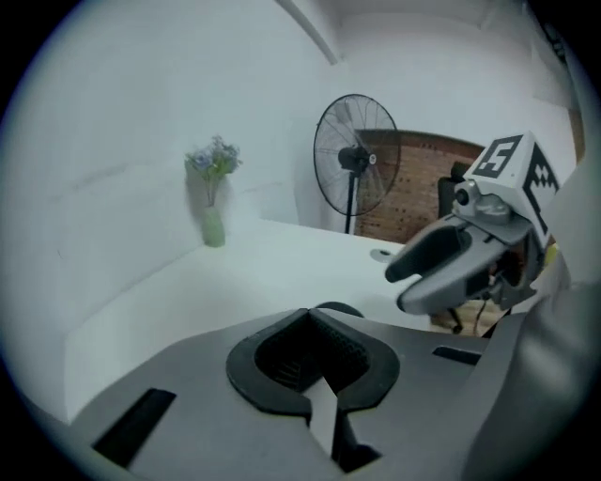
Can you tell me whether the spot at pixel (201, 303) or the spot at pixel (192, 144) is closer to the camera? The spot at pixel (201, 303), by the look of it.
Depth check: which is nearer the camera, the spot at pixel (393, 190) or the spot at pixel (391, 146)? The spot at pixel (391, 146) is nearer.
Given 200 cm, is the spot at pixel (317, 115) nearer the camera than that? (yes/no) Yes
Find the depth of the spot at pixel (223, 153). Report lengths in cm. 29.1 cm, roughly.
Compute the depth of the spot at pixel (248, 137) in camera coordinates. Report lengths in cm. Its depth is about 47.3 cm.
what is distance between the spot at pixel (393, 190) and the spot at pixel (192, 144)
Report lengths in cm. They're about 181.4 cm apart.
